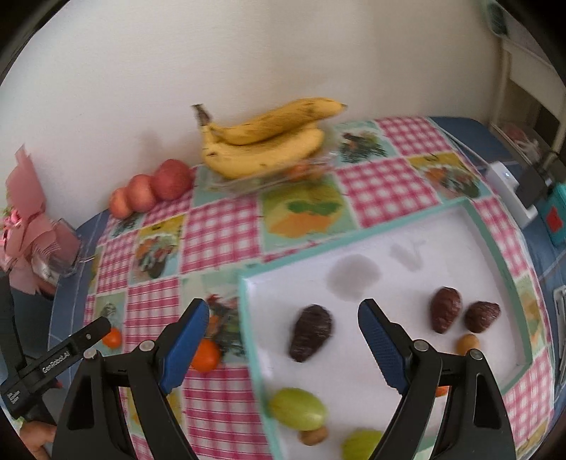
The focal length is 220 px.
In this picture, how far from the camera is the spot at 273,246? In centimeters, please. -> roughly 26.5 centimeters
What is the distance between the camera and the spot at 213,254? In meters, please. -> roughly 0.284 meters
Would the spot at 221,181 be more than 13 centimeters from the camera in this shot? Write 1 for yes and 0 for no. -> 1
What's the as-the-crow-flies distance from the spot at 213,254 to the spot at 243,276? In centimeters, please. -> roughly 7.9 centimeters
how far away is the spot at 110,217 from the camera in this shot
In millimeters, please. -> roughly 440 millimeters
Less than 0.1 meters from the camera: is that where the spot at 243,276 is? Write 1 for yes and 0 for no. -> 0
